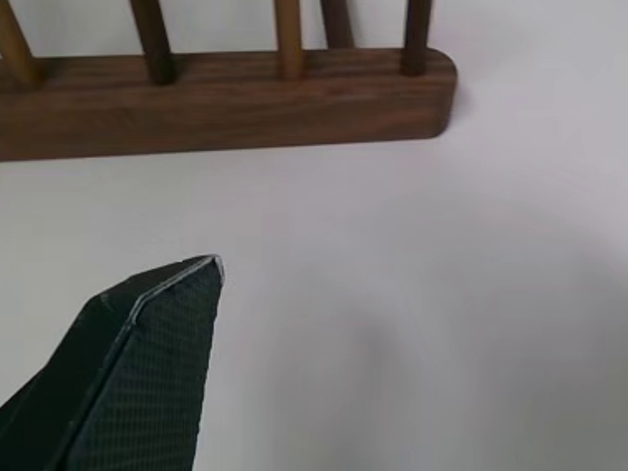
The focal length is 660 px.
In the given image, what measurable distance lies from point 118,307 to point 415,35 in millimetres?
143

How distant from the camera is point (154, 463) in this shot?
0.077 meters

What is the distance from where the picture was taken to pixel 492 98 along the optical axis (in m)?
0.225

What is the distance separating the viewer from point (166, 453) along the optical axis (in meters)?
0.081

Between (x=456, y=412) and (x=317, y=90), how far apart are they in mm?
105

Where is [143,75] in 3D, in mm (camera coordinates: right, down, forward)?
(-51, -49, 205)

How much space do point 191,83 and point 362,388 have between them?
107 millimetres

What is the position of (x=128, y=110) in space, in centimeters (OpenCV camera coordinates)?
(-5.4, -3.7, 20.1)

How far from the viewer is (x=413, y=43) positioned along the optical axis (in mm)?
194

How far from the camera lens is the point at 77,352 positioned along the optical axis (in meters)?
0.070

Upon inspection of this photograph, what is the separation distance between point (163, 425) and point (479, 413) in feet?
0.303

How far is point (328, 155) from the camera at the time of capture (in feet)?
0.702

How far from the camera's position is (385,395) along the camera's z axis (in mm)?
155

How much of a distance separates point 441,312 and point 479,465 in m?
0.041

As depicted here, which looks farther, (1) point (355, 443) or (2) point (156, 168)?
(2) point (156, 168)

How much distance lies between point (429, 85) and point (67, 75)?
0.110 m

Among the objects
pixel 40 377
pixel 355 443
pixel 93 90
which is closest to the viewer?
pixel 40 377

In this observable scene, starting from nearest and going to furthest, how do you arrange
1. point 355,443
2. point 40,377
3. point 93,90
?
1. point 40,377
2. point 355,443
3. point 93,90

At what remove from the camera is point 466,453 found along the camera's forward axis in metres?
0.145

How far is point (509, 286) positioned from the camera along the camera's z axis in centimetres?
17.2

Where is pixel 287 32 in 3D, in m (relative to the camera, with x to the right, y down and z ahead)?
(-0.007, -0.059, 0.192)

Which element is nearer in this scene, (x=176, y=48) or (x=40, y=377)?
(x=40, y=377)
